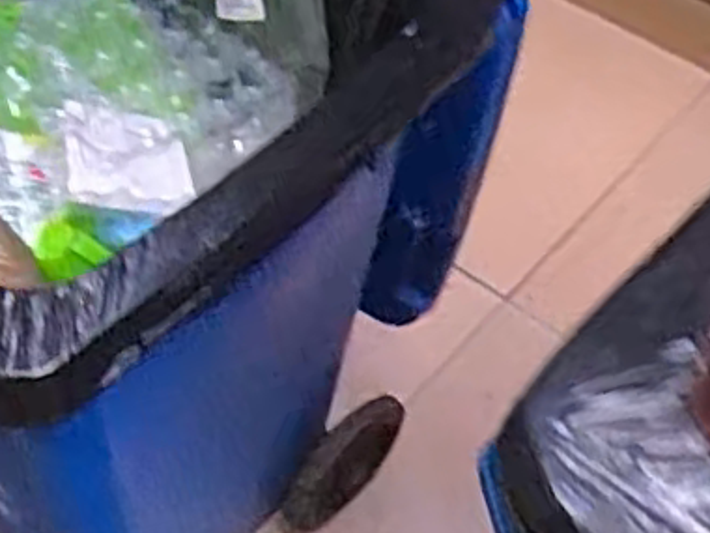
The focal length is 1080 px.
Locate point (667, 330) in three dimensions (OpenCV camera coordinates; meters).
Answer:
(0.106, 0.022, 0.393)

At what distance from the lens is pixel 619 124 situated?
6.699 ft

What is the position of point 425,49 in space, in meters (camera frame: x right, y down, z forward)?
(0.042, -0.139, 0.707)

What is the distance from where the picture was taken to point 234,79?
86.4cm

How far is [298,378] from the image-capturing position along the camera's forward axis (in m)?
1.04

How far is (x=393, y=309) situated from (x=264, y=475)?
21.4 centimetres

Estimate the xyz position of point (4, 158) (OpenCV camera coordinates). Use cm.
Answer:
(-24.1, -7.5, 71.6)

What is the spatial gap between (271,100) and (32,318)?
371mm

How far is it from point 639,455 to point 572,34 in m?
1.65

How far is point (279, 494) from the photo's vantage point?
1.12 metres

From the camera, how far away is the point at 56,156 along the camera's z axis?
73.2 cm

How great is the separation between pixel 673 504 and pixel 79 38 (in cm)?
63.8

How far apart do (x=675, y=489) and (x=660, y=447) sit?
0.047 ft

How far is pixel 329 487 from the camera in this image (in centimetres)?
117.2

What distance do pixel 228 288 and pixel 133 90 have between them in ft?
0.79

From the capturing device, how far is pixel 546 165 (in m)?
2.07

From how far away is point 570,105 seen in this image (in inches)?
78.98

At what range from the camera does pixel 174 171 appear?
0.73 m
